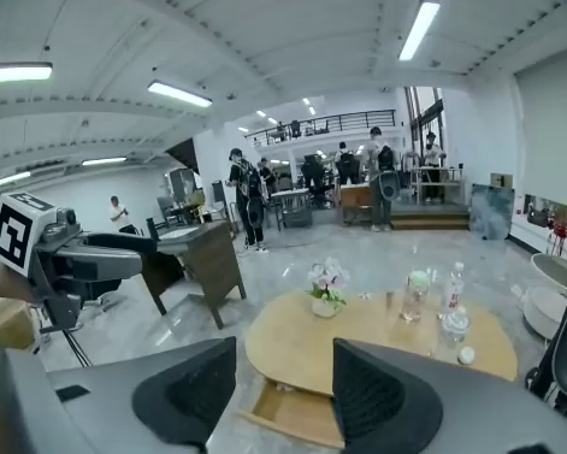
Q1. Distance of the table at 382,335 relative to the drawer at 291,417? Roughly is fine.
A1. 0.4 metres

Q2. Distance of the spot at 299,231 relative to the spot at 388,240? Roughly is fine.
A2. 1.7 metres

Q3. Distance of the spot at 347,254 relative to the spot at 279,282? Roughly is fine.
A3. 1.0 metres

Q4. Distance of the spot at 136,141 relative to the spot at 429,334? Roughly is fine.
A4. 6.1 metres

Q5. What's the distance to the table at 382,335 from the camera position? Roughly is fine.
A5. 0.5 metres

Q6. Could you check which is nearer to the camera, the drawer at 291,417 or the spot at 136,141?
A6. the drawer at 291,417

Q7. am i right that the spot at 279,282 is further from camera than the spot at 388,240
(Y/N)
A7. N

